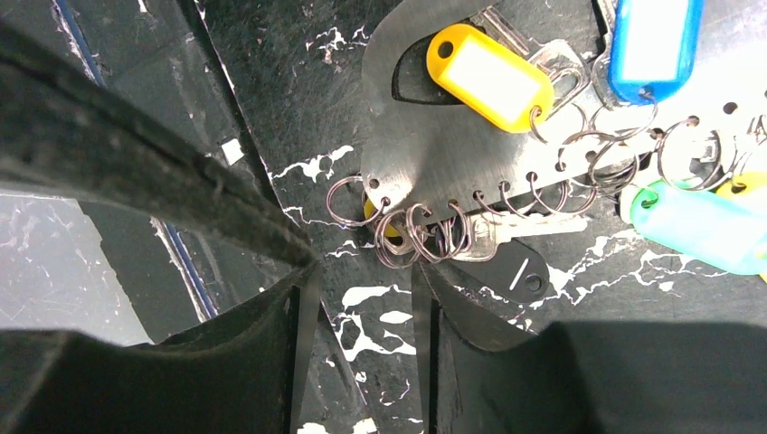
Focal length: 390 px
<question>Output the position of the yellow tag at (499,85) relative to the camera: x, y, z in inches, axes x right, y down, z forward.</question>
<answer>(1.5, -1.8, 5.2)</answer>
